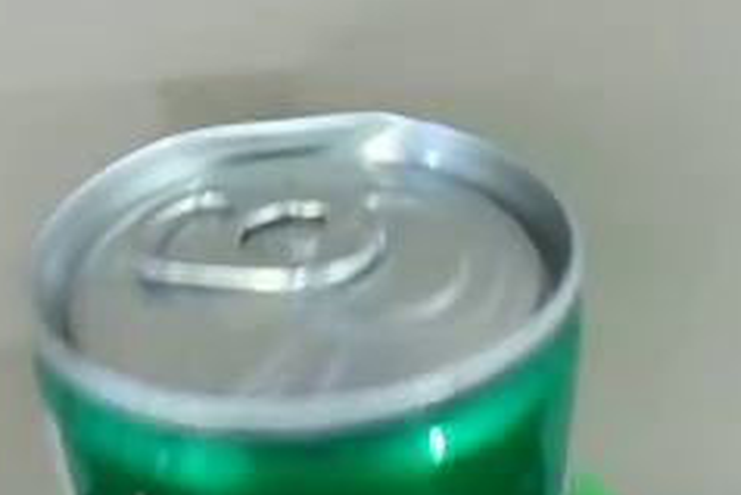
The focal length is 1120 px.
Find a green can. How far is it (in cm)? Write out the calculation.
Pixel: (309, 319)
Edge pixels: (63, 463), (565, 463)
Apparent size = 565 - 63 = 502 px
Real size ≈ 4.5 cm
Depth = focal length × real size / apparent size = 1120 × 4.5 / 502 = 10.0 cm
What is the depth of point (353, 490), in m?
0.09
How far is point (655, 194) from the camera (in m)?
0.14
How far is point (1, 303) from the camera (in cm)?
14.8
